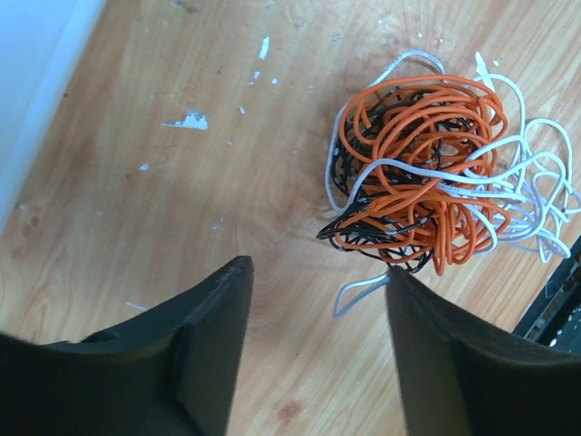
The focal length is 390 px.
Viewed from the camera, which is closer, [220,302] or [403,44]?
[220,302]

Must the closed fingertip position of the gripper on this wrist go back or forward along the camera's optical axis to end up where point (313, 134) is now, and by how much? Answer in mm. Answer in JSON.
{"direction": "forward", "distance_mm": 28}

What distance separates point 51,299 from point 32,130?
0.089 metres

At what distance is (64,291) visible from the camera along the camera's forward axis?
0.603 ft

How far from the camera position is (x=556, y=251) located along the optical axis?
0.222 meters

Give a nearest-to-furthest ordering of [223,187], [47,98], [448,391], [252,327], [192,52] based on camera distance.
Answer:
[448,391]
[47,98]
[192,52]
[223,187]
[252,327]

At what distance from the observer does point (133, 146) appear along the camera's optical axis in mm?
166

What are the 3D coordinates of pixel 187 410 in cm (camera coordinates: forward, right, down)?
(8.3, -2.1, 4.0)

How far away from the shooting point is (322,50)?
164mm

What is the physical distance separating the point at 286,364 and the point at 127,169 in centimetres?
13.2

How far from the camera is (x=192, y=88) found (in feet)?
0.532

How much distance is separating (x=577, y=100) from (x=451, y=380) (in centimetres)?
19.2

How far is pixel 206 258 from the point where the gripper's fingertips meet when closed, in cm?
6.4

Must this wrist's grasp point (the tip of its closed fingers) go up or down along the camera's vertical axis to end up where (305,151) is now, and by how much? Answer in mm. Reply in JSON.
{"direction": "up", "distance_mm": 50}

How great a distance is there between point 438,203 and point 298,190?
71mm

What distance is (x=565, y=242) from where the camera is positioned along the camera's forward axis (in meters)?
0.223

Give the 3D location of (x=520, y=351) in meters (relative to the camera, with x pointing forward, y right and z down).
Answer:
(0.066, 0.041, 0.024)

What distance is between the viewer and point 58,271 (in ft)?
0.591

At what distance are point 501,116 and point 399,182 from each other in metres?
0.056

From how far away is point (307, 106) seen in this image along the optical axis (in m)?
0.171

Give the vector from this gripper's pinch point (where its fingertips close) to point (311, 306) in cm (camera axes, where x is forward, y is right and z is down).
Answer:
(6.0, 0.1, 2.7)

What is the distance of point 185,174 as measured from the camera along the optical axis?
17.4 centimetres

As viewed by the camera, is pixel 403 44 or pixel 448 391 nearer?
pixel 448 391

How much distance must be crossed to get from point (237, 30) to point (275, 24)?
1.5 centimetres

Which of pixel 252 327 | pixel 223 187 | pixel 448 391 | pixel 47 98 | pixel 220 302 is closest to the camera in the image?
pixel 448 391

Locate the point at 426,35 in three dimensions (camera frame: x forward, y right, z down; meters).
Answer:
(0.168, 0.060, -0.080)
